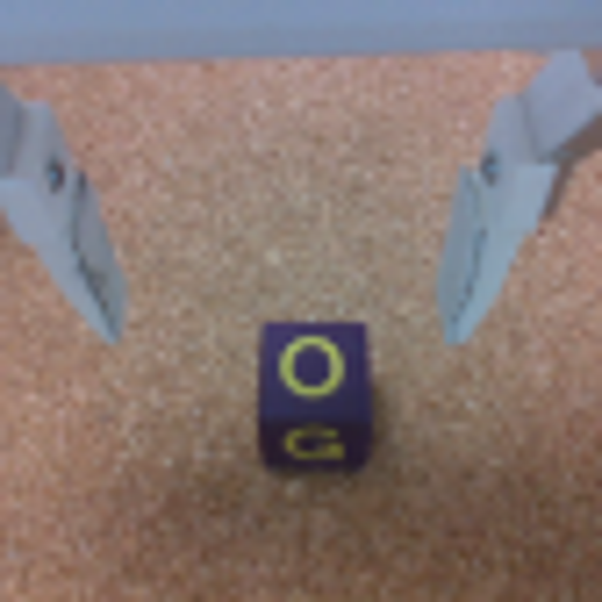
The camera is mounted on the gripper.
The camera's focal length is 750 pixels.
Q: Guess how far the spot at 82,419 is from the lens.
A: Approx. 0.260 metres
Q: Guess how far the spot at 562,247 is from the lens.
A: Approx. 0.303 metres
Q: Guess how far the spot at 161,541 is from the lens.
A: Approx. 0.236 metres
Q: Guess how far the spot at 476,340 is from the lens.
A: Approx. 0.278 metres
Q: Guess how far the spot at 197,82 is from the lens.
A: Approx. 0.366 metres
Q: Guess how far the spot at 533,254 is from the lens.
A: Approx. 0.302 metres
